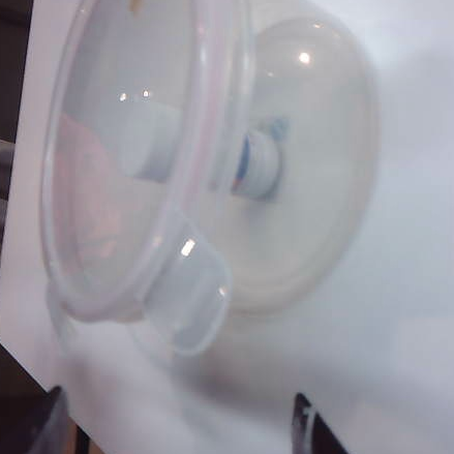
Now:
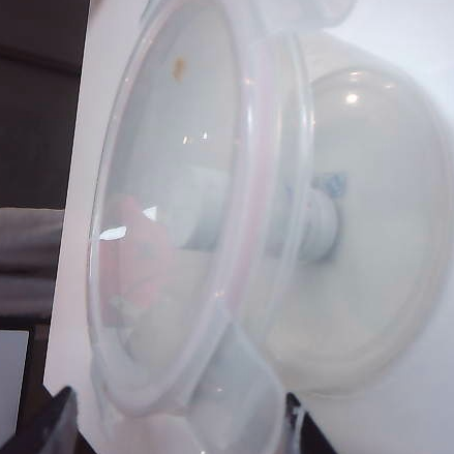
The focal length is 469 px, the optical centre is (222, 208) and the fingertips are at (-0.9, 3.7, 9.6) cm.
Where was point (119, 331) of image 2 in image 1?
[76, 255]
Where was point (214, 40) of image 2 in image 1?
out of view
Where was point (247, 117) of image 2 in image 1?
[200, 51]
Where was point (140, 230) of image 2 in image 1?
[96, 157]
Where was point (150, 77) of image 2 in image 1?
[106, 11]
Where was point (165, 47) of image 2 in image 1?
out of view
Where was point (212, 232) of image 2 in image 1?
[163, 162]
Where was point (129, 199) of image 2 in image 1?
[84, 130]
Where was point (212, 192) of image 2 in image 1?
[165, 124]
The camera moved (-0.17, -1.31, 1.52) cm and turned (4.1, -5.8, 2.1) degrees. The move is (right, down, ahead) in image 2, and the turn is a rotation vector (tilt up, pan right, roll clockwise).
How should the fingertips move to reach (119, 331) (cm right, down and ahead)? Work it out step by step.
Same point in image 1: (76, 255)
Lens distortion: small
Corrected for the turn = (76, 255) rotated by (-4.1, 5.8, -2.1) degrees = (128, 292)
Disparity in y = 292 − 331 = -39 px
Pixels from centre = 292 − 208 = 84 px
Depth = (focal length × move down − pixels from centre × move ahead) ÷ disparity = (469 × (-1.31) − 84 × 1.52) ÷ (-39) = (-614.39 − 127.68) ÷ (-39) = -742.07 ÷ (-39) = 19.0 cm
Right of the camera = (x − centre x) × depth ÷ focal length = (119 − 222) × 19.0 ÷ 469 = -4.2 cm
Down from the camera = (y − centre y) × depth ÷ focal length = (331 − 208) × 19.0 ÷ 469 = 5.0 cm
From the fingertips = (right, down, depth) − fingertips = (-4.2, 5.0, 19.0) − (-0.9, 3.7, 9.6) = (-3.3, 1.3, 9.4) cm
Between the fingers? no
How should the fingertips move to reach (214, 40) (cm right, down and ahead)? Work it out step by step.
Same point in image 1: out of view, so can't triangulate
Depth by eye ≈ 15.7 cm
Right of the camera = (x − centre x) × depth ÷ focal length = (214 − 222) × 15.7 ÷ 469 = -0.3 cm
Down from the camera = (y − centre y) × depth ÷ focal length = (40 − 208) × 15.7 ÷ 469 = -5.6 cm
From the fingertips = (right, down, depth) − fingertips = (-0.3, -5.6, 15.7) − (-0.9, 3.7, 9.6) = (0.6, -9.3, 6.1) cm
Between the fingers? no
